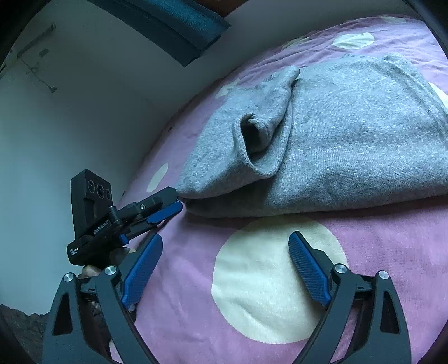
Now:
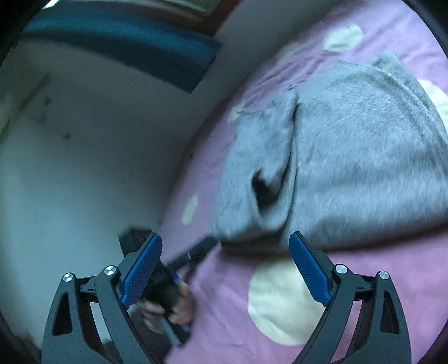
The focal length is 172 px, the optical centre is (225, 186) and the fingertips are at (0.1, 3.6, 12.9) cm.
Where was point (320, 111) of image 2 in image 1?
[321, 84]
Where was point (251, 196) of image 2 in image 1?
[237, 136]
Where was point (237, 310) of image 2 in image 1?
[196, 290]
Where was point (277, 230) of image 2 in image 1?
[267, 177]
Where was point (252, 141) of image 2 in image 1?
[242, 103]
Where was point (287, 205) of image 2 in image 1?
[280, 155]
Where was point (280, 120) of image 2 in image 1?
[279, 82]
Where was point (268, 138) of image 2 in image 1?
[262, 99]
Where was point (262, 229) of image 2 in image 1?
[248, 170]
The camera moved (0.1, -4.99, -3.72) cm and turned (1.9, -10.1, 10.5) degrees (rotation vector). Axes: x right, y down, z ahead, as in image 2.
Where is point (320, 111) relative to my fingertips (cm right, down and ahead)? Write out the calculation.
Same point in image 1: (321, 84)
Lens distortion: too large to triangulate
Estimated depth ≈ 18.9 cm
Right of the camera ≈ 12.7 cm
Down from the camera ≈ -10.0 cm
From the fingertips = (right, down, depth) - fingertips = (12.7, -10.0, 18.9) - (0.1, 3.6, 12.9) = (12.6, -13.6, 6.0) cm
Is that point where the fingertips would close? no
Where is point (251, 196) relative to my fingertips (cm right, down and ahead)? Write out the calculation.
Same point in image 1: (237, 136)
Lens distortion: small
Corrected for the turn = (237, 136) rotated by (-1.9, 10.1, -10.5) degrees = (259, 137)
Shift in y = 137 - 196 = -59 px
Pixels from centre = 137 - 186 = -49 px
Depth = (focal length · move down - pixels from centre · move ahead) / shift = (172 · (-4.99) - (-49) · (-3.72)) / (-59) = (-858.28 - 182.28) / (-59) = -1040.56 / (-59) = 17.6 cm
Right of the camera = (x - centre x) · depth / focal length = (251 - 225) · 17.6 / 172 = 2.7 cm
Down from the camera = (y - centre y) · depth / focal length = (196 - 186) · 17.6 / 172 = 1.0 cm
From the fingertips = (right, down, depth) - fingertips = (2.7, 1.0, 17.6) - (0.1, 3.6, 12.9) = (2.6, -2.6, 4.7) cm
Is that point where the fingertips would close? no
